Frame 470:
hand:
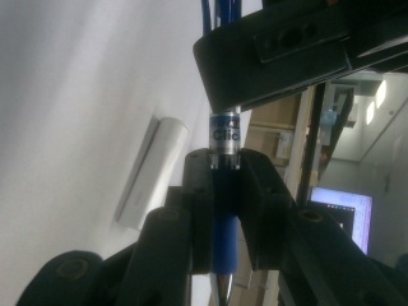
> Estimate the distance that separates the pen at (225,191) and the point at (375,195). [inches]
129.4 in
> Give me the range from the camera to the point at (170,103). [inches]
9.6 in
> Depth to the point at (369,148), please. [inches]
114.3 in
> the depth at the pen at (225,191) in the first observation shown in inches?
3.4 in
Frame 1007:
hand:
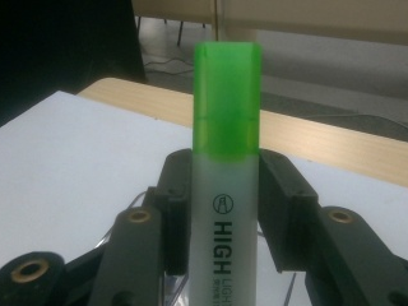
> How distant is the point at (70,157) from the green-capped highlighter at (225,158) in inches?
11.6 in
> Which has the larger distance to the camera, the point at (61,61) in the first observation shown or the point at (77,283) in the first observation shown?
the point at (61,61) in the first observation shown
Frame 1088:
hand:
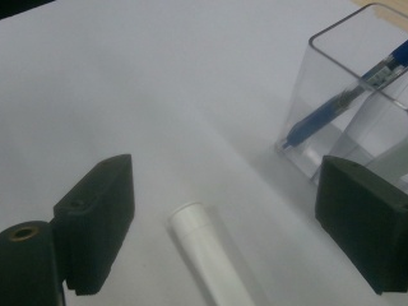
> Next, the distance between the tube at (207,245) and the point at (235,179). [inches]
2.6 in
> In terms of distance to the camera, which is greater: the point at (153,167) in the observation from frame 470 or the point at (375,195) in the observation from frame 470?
the point at (375,195) in the observation from frame 470
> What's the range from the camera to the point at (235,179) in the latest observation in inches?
8.6 in
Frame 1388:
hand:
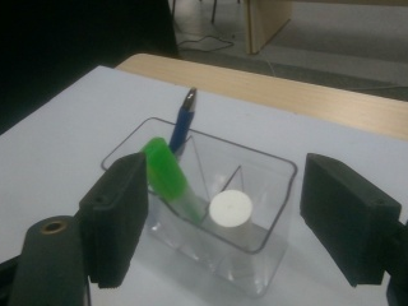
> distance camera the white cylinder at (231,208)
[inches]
6.8 in
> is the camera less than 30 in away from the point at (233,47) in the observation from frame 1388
no
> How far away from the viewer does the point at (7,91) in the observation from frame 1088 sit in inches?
10.7 in
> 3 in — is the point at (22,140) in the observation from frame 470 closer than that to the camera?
no
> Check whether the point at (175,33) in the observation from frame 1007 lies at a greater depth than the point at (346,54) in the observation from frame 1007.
yes
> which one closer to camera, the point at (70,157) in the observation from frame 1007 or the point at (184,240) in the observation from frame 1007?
the point at (184,240) in the observation from frame 1007
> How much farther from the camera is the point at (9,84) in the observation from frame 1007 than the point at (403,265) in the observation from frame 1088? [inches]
29.1 in
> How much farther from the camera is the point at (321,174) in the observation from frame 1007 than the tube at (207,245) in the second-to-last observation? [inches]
4.4 in
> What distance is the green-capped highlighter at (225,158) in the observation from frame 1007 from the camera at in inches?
3.2 in
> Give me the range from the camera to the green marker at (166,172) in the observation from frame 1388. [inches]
7.1 in
